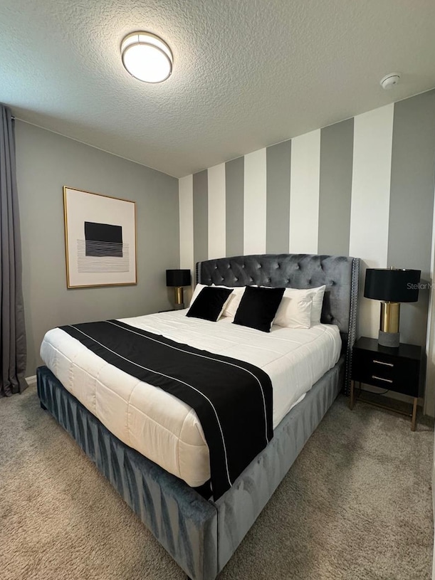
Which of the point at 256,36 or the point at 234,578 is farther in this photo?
the point at 256,36

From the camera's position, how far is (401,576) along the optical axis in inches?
40.9

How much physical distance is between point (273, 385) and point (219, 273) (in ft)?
7.60

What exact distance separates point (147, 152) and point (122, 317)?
7.36ft

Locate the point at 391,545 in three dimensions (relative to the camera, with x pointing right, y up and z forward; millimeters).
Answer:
(802, -1178, 1151)

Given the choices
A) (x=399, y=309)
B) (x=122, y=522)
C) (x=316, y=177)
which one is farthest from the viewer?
(x=316, y=177)

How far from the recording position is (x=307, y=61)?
5.64 ft

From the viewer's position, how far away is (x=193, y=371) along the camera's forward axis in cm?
127

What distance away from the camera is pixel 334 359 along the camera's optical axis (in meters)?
2.15

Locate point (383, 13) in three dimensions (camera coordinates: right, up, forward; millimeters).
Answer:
(969, 1621, 1395)

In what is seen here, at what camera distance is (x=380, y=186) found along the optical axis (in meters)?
2.29

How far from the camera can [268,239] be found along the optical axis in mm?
3116

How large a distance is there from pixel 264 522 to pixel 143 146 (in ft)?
11.8

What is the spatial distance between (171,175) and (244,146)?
140 centimetres

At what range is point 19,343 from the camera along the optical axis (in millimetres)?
2470

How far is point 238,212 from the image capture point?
11.0 ft

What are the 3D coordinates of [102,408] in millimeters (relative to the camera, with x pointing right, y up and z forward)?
(-617, -633, 1310)

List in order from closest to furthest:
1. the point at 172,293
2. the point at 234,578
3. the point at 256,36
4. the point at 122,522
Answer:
the point at 234,578 < the point at 122,522 < the point at 256,36 < the point at 172,293

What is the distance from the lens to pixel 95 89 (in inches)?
77.5

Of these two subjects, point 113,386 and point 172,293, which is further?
point 172,293

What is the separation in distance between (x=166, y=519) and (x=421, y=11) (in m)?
2.93

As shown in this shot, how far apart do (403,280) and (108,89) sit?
2.84 m
